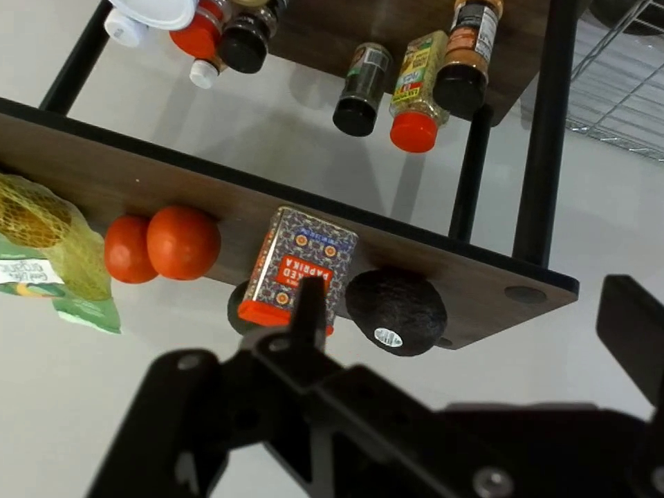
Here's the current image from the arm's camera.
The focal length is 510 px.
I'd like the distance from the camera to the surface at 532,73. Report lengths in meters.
0.643 m.

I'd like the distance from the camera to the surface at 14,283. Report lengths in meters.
0.536 m.

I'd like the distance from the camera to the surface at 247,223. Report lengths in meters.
0.441 m.

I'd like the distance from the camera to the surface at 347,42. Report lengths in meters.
0.691 m.

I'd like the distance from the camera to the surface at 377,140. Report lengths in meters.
0.895 m.

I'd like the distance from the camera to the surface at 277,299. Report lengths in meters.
0.363 m.

